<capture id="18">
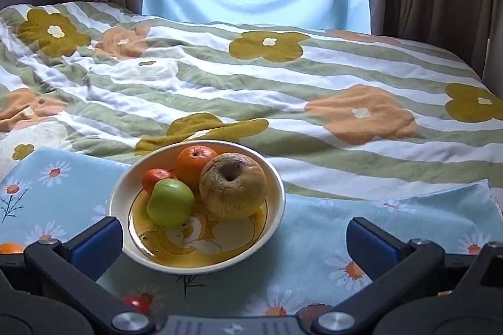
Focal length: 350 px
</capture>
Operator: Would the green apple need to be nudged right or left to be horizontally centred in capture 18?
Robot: right
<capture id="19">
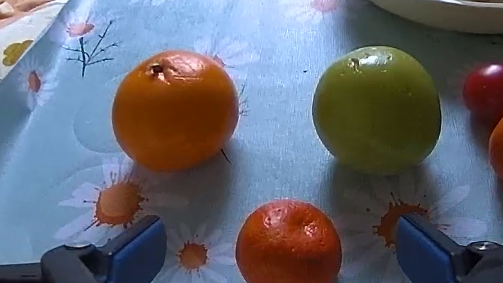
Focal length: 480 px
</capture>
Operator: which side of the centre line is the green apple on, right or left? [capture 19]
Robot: right
